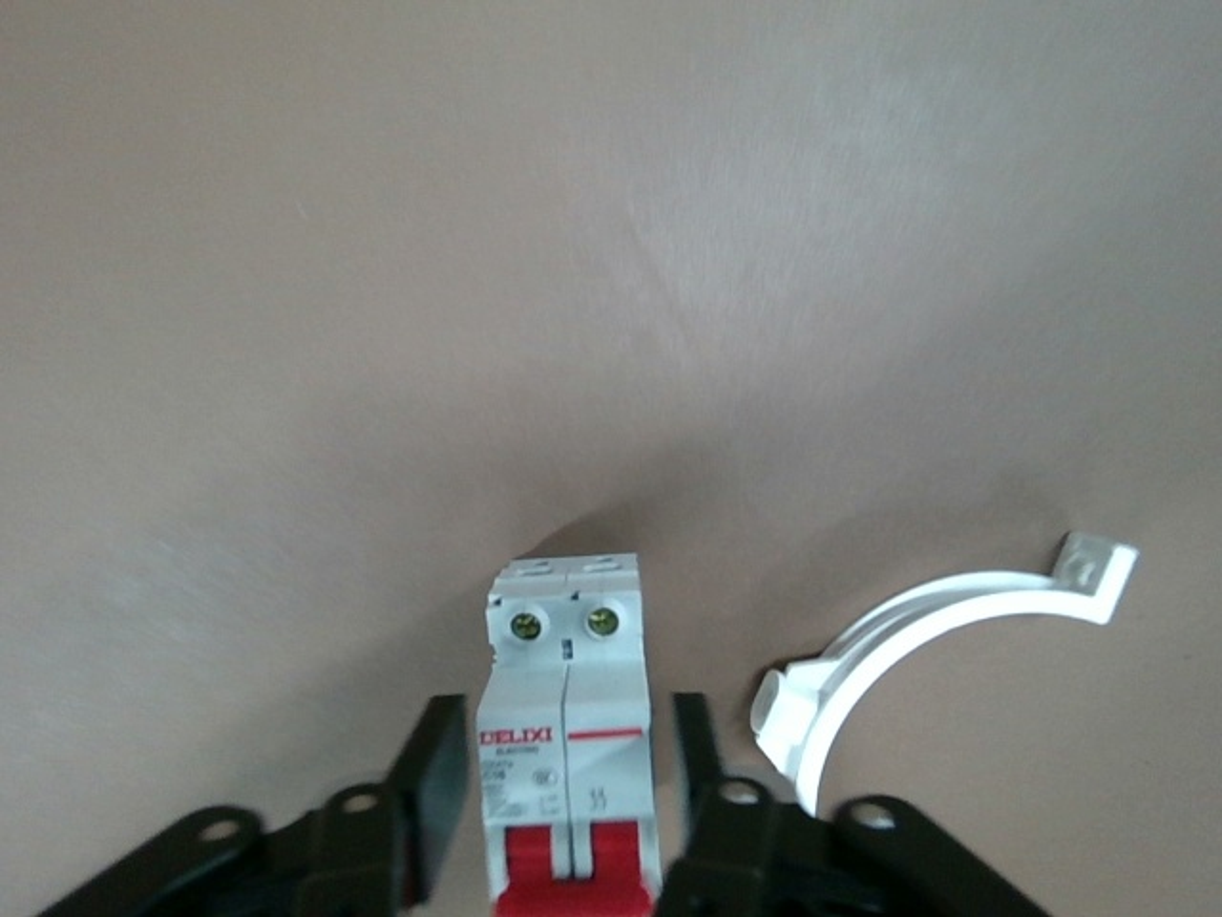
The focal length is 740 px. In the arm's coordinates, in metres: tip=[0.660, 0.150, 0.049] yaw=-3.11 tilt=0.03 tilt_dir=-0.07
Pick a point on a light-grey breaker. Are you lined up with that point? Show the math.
Light-grey breaker: at (568, 717)
Spot straight below the gripper: (566, 730)
Error right in the picture ≈ 0.002 m
Error up in the picture ≈ 0.010 m
Picture right, in the arm's axes = (cos(yaw), sin(yaw)) = (cos(-3.11), sin(-3.11)) = (-1.000, -0.032)
Picture up, in the arm's axes = (-sin(yaw), cos(yaw)) = (0.032, -1.000)
Move = error right × picture right + error up × picture up = 0.002 × (-1.000, -0.032) + 0.010 × (0.032, -1.000) = (-0.002, -0.010) m
Target = tip + move = (0.660, 0.150) + (-0.002, -0.010) = (0.658, 0.140) m
Length of the move = √((-0.002)² + (-0.010)²) = 0.010 m
Lined up (within 0.02 m)? 0.010 < 0.02, so yes
